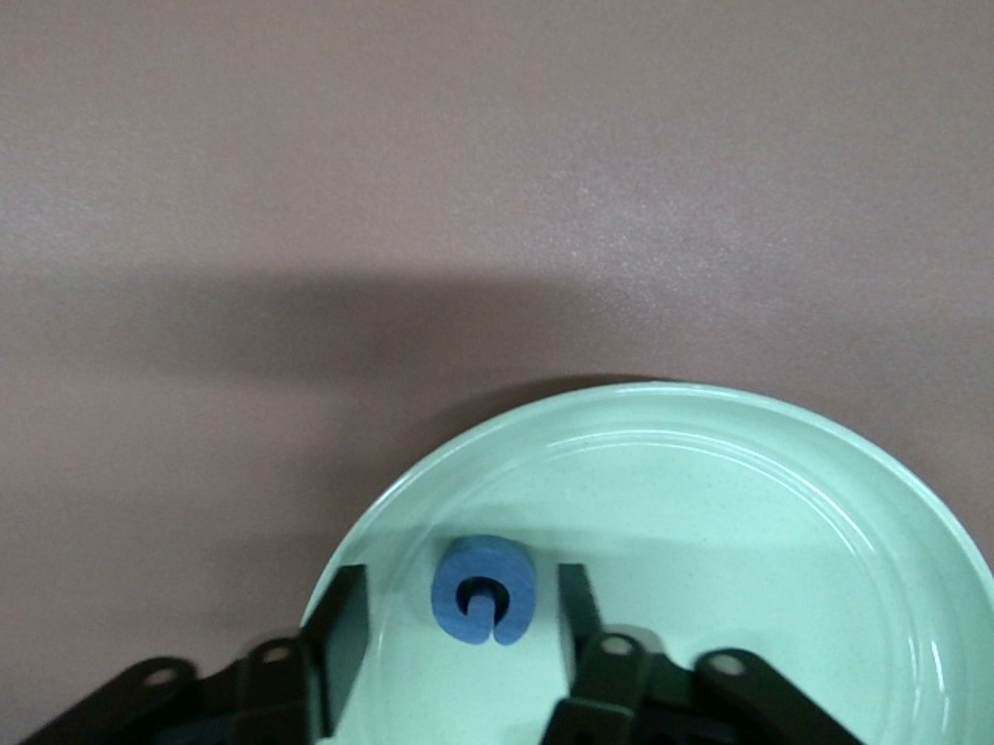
- side offset the green plate @ (x=730, y=519): right 8cm
